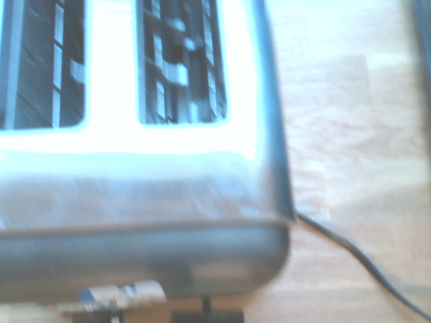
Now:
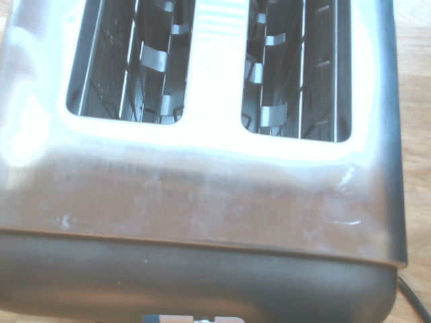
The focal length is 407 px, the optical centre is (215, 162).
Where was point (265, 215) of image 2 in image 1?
[164, 195]
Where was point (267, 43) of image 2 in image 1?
[188, 47]
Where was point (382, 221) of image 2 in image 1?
[264, 187]
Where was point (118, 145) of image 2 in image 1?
[36, 155]
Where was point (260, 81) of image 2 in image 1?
[187, 84]
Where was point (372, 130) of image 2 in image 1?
[251, 115]
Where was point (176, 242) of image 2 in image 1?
[92, 227]
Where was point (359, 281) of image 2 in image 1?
[249, 238]
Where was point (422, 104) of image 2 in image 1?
[357, 82]
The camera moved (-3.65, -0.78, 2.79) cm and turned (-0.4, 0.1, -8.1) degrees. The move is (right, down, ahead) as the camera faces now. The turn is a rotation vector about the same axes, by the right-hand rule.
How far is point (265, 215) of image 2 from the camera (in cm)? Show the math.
Same point in image 1: (164, 195)
Lens distortion: small
Corrected for the turn = (164, 195) rotated by (0.4, -0.1, 8.1) degrees = (159, 185)
Parallax in x = 159 - 265 = -106 px
Pixels from centre = 159 - 215 = -56 px
Depth = (focal length * move right - pixels from centre * move ahead) / parallax = (407 * (-3.65) - (-56) * 2.79) / (-106) = (-1485.55 - (-156.24)) / (-106) = -1329.31 / (-106) = 12.5 cm
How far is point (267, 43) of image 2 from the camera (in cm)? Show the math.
Same point in image 1: (188, 47)
Lens distortion: small
Corrected for the turn = (188, 47) rotated by (0.4, -0.1, 8.1) degrees = (204, 41)
Parallax in x = 204 - 267 = -63 px
Pixels from centre = 204 - 215 = -11 px
Depth = (focal length * move right - pixels from centre * move ahead) / parallax = (407 * (-3.65) - (-11) * 2.79) / (-63) = (-1485.55 - (-30.69)) / (-63) = -1454.86 / (-63) = 23.1 cm
